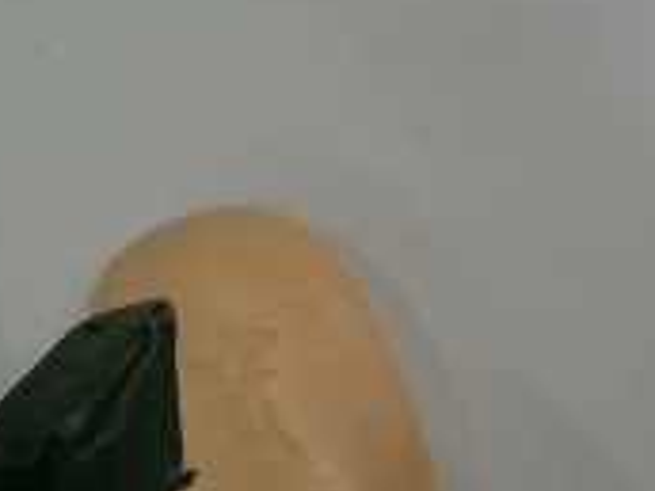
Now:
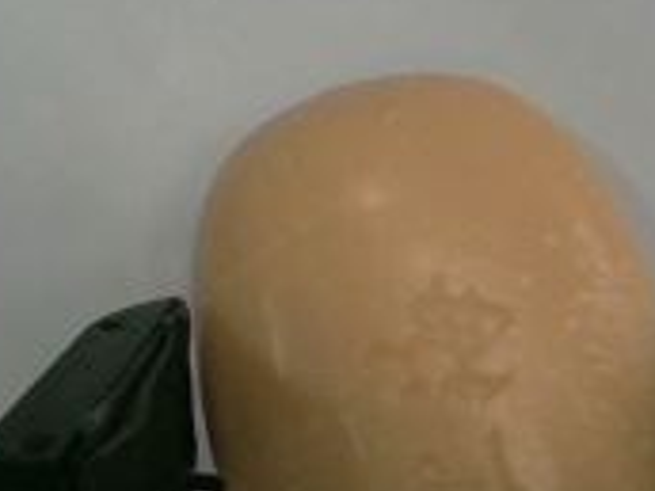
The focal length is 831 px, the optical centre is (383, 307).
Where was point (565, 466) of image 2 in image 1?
[318, 420]
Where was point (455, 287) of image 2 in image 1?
[245, 324]
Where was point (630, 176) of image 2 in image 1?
[373, 259]
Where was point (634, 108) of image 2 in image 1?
[372, 217]
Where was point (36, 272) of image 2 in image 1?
out of view
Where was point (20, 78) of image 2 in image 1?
out of view
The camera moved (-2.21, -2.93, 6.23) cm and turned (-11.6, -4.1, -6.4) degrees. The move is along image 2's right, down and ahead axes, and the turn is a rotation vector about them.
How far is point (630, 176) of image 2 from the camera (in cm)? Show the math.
Match in image 1: (373, 259)
Lens distortion: small
Corrected for the turn = (373, 259) rotated by (11.6, 4.1, 6.4) degrees = (449, 88)
Shift in x = 449 - 630 = -181 px
Pixels from centre = 449 - 383 = 66 px
Depth = (focal length * move right - pixels from centre * move ahead) / shift = (831 * (-2.21) - 66 * 6.23) / (-181) = (-1836.51 - 411.18) / (-181) = -2247.69 / (-181) = 12.4 cm
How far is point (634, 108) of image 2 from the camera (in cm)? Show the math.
Match in image 1: (372, 217)
Lens distortion: small
Corrected for the turn = (372, 217) rotated by (11.6, 4.1, 6.4) degrees = (453, 43)
Shift in x = 453 - 634 = -181 px
Pixels from centre = 453 - 383 = 70 px
Depth = (focal length * move right - pixels from centre * move ahead) / shift = (831 * (-2.21) - 70 * 6.23) / (-181) = (-1836.51 - 436.1) / (-181) = -2272.61 / (-181) = 12.6 cm
